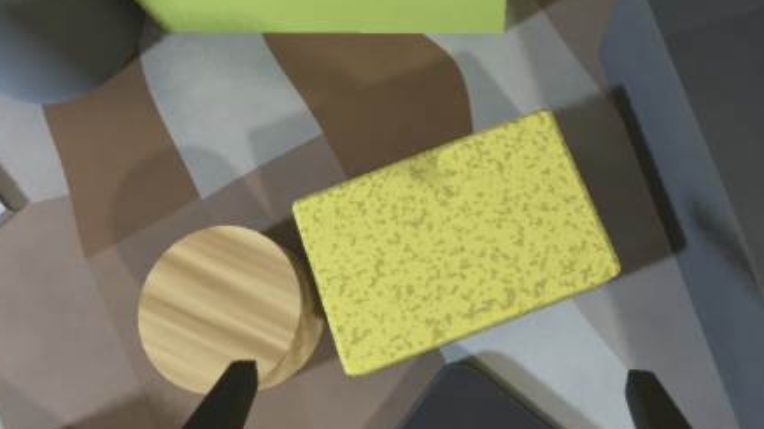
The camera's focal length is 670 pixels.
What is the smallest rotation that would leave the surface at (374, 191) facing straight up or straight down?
0 degrees.
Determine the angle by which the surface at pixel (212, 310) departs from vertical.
90 degrees.
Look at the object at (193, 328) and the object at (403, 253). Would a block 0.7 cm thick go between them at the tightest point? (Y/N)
N.
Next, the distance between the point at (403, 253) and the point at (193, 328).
7.4 cm.
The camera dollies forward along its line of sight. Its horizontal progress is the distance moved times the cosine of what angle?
75 degrees.
